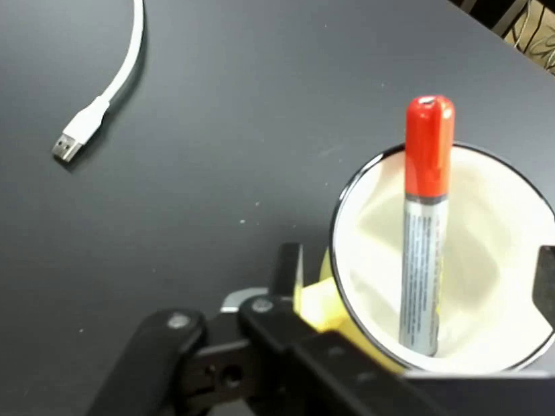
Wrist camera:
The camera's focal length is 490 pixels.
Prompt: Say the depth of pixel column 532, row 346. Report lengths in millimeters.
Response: It's roughly 165 mm from the lens.

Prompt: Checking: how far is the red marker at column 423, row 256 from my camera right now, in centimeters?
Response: It's 17.1 cm away.

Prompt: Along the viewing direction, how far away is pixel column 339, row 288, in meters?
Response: Roughly 0.171 m from the viewpoint.

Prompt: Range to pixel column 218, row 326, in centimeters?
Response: Estimated at 12.1 cm.

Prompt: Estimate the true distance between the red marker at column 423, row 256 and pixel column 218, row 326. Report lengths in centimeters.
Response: Straight line: 8.4 cm.

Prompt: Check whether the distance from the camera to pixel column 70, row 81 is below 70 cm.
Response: yes

